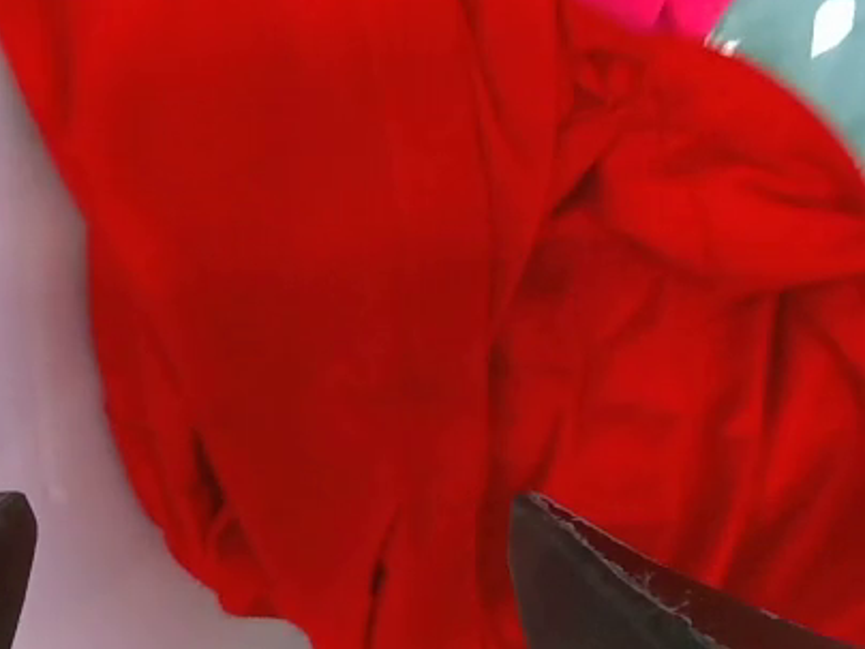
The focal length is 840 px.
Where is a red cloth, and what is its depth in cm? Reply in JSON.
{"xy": [450, 243], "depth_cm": 18.3}
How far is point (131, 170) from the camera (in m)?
0.170
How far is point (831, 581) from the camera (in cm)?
19.1
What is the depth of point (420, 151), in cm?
17.7
